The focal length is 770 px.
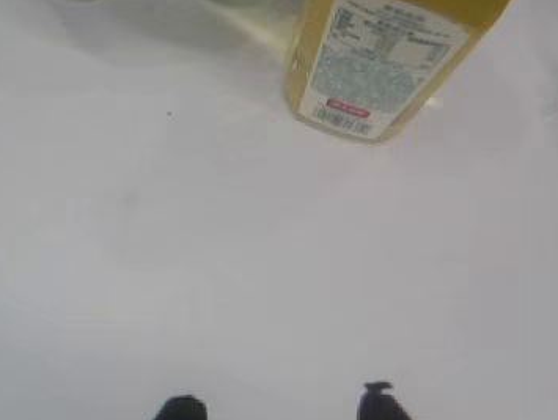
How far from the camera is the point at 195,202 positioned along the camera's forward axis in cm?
33.8

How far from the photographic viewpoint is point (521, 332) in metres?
0.345

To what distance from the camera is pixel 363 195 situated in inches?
13.70

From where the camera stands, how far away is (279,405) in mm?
326

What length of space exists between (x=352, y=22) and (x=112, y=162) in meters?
0.135

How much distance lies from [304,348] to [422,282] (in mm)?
61

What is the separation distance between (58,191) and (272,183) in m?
0.093

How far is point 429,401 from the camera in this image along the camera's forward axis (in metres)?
0.334

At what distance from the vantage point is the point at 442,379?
1.103 feet

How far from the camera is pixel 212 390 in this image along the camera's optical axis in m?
0.323

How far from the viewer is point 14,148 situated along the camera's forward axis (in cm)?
33.3

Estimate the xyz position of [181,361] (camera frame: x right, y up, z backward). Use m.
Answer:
(-0.041, -0.064, -0.324)

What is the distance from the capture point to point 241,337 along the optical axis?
1.080 feet

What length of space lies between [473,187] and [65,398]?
0.202 m

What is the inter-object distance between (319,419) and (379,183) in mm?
108

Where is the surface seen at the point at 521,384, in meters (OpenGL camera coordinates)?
(0.107, -0.077, -0.340)

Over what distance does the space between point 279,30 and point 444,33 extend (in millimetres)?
131

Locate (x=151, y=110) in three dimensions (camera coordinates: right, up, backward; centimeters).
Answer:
(-5.6, 4.4, -34.4)
